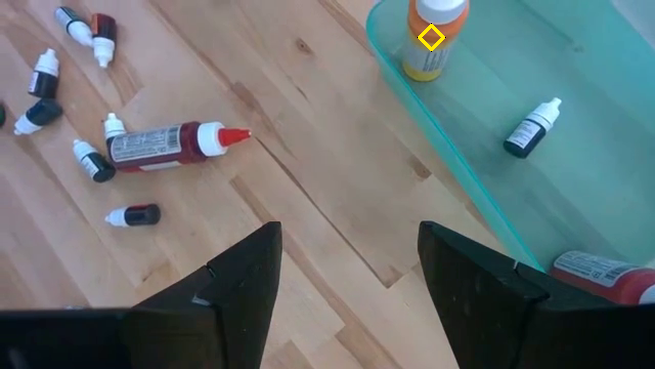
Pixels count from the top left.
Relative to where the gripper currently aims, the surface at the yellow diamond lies 5.2 cm right and 6.8 cm up.
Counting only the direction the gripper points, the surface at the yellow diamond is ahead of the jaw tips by 12.2 cm.
